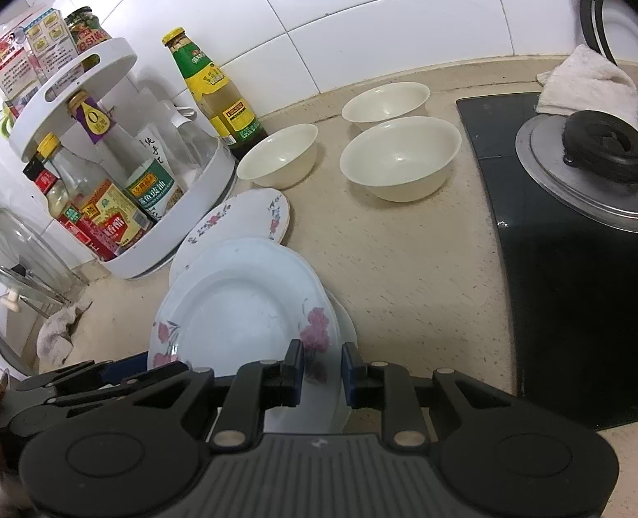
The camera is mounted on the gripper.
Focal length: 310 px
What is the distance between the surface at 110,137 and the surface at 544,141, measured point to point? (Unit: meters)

0.498 meters

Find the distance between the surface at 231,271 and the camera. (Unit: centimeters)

19.7 centimeters

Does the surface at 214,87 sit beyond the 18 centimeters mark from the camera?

Yes

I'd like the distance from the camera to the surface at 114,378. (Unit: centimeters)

19.7 centimeters

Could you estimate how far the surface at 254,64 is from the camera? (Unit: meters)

0.430 meters

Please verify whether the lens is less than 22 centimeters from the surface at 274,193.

No

